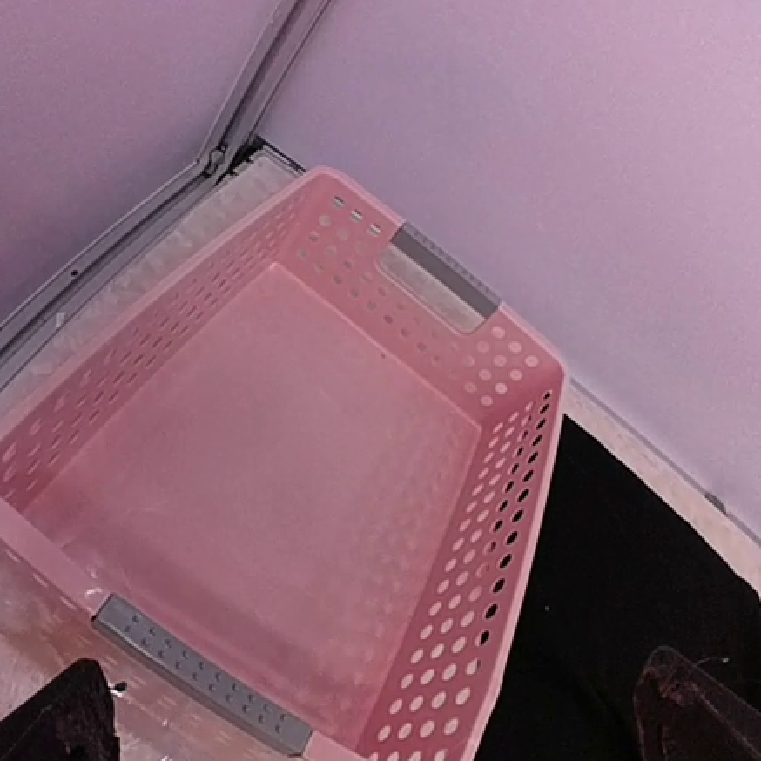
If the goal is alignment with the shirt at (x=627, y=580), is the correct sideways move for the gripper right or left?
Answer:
right
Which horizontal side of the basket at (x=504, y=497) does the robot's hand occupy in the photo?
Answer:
left
